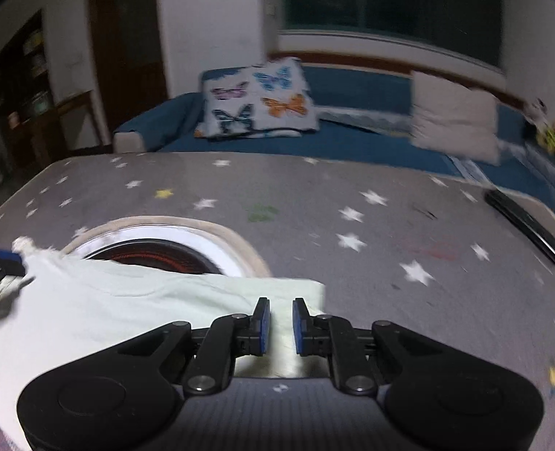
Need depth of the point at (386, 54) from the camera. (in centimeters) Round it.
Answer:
172 centimeters or so.
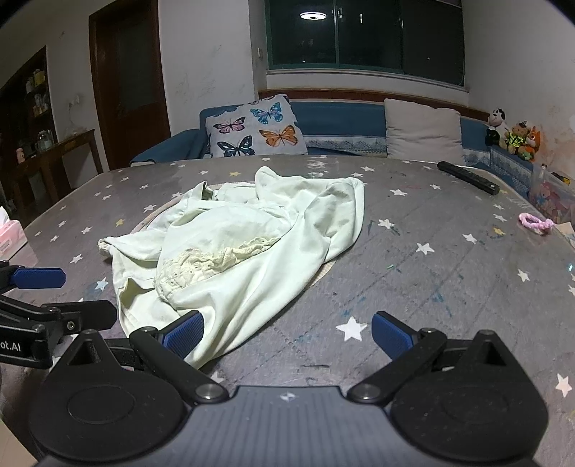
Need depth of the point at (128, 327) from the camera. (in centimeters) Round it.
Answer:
20 centimeters or so.
